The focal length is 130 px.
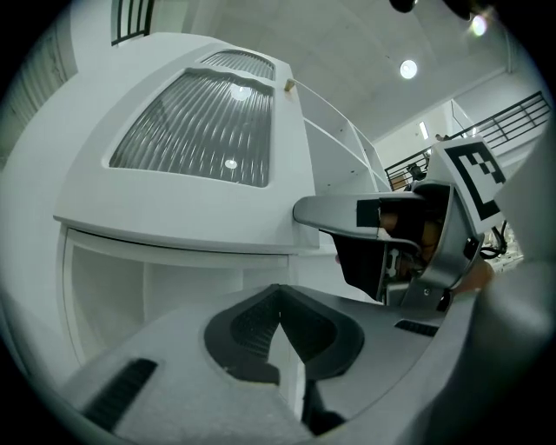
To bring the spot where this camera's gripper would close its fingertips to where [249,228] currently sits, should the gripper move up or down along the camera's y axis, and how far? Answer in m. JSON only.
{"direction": "up", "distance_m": 0.046}

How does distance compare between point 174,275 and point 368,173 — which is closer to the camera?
point 174,275

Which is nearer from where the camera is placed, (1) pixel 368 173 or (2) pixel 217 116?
(2) pixel 217 116

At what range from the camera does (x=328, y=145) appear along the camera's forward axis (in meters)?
0.36

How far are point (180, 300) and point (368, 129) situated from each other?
17.133ft

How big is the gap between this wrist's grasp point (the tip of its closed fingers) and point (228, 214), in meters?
0.08

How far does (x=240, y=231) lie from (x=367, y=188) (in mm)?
518

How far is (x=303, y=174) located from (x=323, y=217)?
7.9 centimetres

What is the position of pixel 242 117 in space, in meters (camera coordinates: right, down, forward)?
(-0.051, -0.148, 0.157)

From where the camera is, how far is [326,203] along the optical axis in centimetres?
10.3

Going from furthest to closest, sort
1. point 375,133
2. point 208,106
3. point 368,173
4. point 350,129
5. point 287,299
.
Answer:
point 375,133 → point 350,129 → point 368,173 → point 208,106 → point 287,299

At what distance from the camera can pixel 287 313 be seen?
0.09 m

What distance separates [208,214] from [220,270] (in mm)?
253

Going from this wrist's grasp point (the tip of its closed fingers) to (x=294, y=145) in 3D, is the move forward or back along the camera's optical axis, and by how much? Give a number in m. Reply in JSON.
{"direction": "forward", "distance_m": 0.055}

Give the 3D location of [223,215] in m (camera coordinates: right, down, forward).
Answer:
(-0.050, -0.005, 0.115)

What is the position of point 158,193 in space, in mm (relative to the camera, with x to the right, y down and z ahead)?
(-113, -26, 97)

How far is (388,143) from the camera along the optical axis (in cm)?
330.9

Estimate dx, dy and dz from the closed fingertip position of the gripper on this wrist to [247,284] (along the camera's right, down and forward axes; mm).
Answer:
(-85, 105, 192)

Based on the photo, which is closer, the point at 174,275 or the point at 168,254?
the point at 168,254

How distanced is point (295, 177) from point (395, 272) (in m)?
0.15

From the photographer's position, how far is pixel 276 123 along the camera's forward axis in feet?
0.53

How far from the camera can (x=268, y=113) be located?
0.569 feet

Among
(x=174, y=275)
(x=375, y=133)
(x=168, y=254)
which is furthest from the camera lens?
(x=375, y=133)

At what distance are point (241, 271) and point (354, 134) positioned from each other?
0.74 metres

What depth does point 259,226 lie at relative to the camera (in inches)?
4.93

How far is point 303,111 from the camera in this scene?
0.50 m

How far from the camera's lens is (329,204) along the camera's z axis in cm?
10.1
